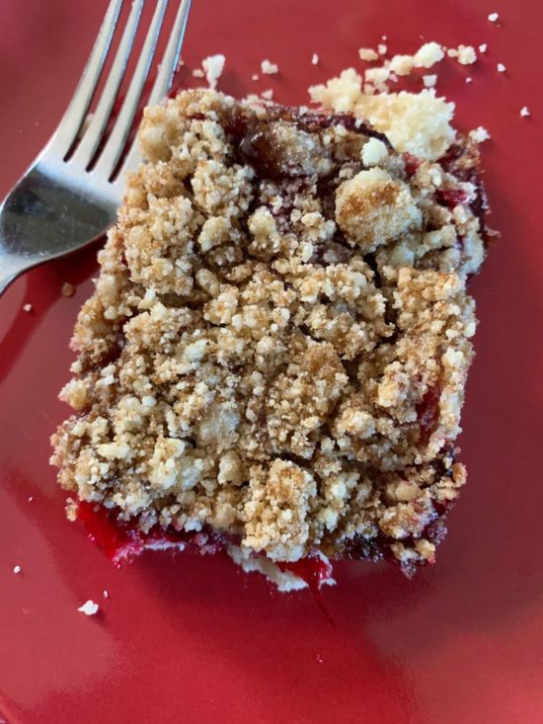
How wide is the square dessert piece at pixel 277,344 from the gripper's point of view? ~3.3 in
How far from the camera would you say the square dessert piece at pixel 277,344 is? ~10.2 in
